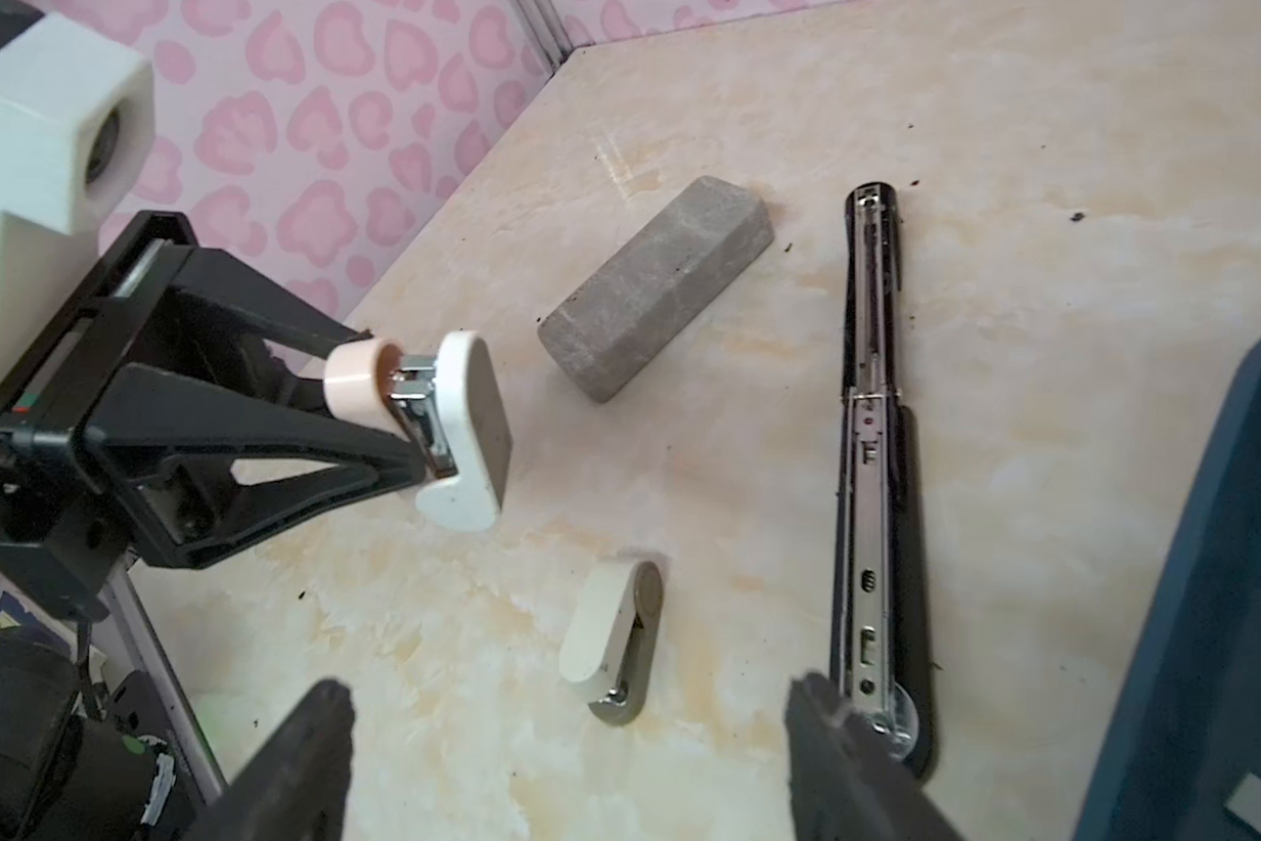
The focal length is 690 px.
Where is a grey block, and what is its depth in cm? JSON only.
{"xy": [707, 236], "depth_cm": 43.5}
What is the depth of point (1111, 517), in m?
0.263
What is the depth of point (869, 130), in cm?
47.4
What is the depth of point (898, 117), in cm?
47.1
